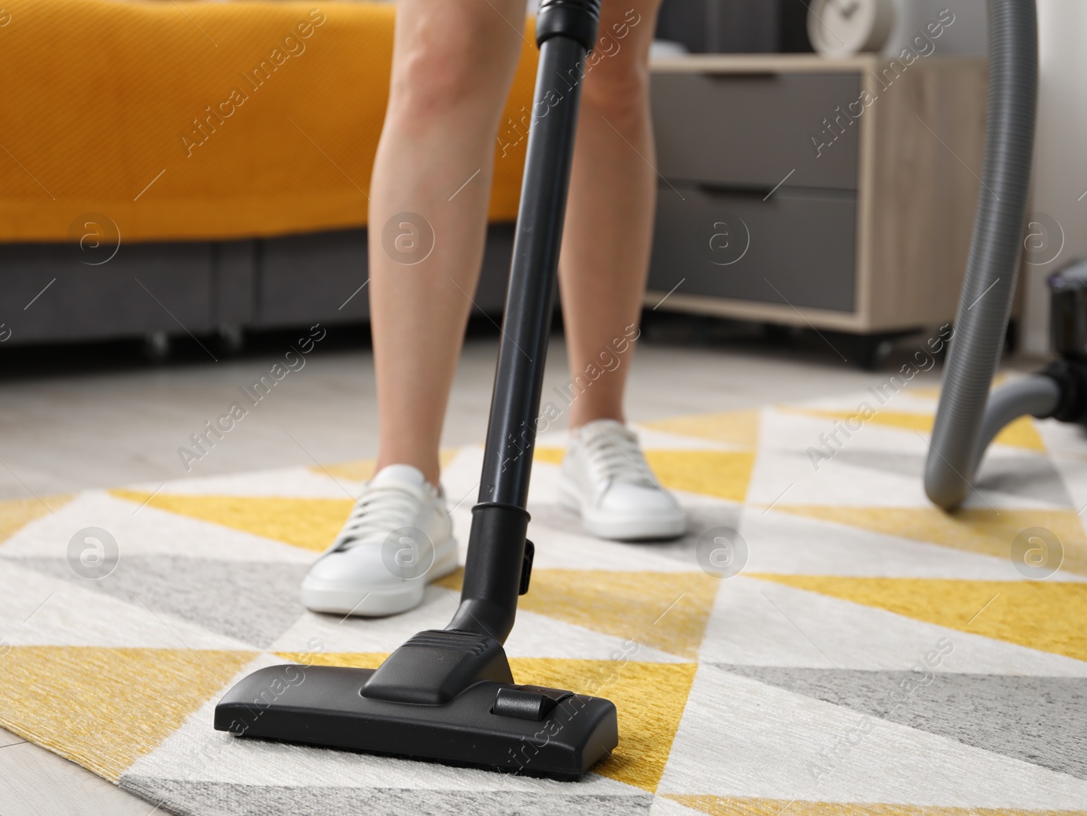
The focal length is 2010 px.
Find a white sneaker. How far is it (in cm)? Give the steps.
Pixel: (385, 549)
Opposite edges: (332, 611), (436, 489)
Span in pixels = √((436 − 332)² + (611 − 489)²) = 160 px
True span ≈ 13.1 cm
Distance = focal length × true span ÷ span in pixels = 2010 × 13.1 ÷ 160 = 164.6 cm
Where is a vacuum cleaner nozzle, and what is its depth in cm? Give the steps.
Pixel: (427, 709)
Opposite edges: (227, 694), (616, 725)
Span in pixels = √((616 − 227)² + (725 − 694)²) = 390 px
True span ≈ 25.7 cm
Distance = focal length × true span ÷ span in pixels = 2010 × 25.7 ÷ 390 = 132.5 cm
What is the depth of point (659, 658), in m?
1.521
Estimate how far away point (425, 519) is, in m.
1.678
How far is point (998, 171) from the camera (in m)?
1.828
